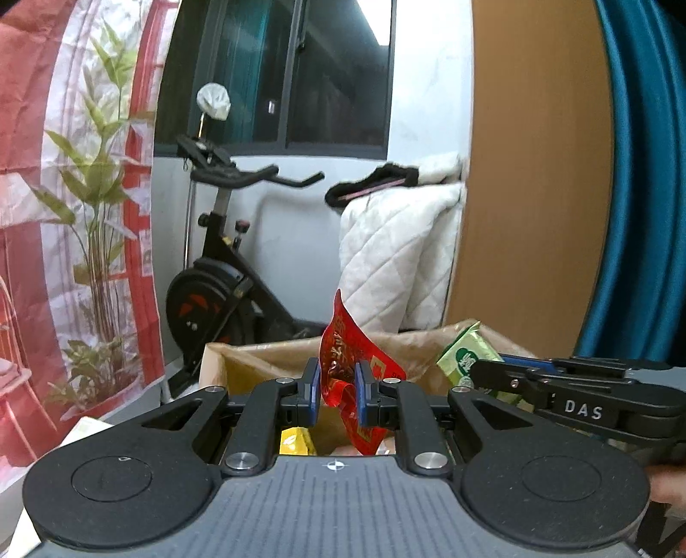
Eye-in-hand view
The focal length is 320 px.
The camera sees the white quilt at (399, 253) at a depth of 72.1 centimetres.
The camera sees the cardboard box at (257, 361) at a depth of 28.4 centimetres.
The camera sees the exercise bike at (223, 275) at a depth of 109.6 centimetres.
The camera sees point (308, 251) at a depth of 128.4 centimetres.
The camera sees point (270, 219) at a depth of 131.5 centimetres.
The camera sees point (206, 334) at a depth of 117.9 centimetres.
